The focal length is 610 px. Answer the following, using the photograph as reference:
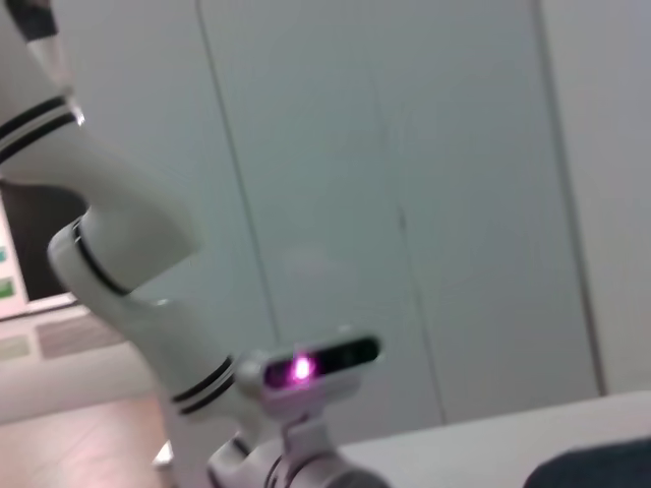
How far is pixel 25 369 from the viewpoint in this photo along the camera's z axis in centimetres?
367.3

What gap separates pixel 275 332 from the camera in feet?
3.933

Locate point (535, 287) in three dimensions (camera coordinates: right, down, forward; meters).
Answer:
(0.382, 0.077, 1.165)

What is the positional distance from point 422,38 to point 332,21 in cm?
16.1

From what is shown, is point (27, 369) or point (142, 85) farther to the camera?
point (27, 369)

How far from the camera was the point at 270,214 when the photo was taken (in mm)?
1161

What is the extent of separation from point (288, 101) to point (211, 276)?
1.179 feet

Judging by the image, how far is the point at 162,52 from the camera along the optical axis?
1112mm

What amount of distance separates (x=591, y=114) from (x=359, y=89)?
0.397 metres

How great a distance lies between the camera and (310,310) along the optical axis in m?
1.190

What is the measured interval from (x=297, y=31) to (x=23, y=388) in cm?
331.7

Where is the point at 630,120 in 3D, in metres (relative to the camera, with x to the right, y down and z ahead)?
(0.489, -0.207, 1.023)

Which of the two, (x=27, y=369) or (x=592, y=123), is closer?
(x=592, y=123)

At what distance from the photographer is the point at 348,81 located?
1107mm

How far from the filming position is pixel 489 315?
118.1 centimetres

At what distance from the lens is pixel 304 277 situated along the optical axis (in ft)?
3.870

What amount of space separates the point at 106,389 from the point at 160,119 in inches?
113.26

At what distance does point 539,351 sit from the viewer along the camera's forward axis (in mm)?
1191

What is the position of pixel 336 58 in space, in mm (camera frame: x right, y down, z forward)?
(7, -335, 1100)

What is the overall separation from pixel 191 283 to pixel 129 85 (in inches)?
14.87

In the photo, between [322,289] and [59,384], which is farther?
[59,384]
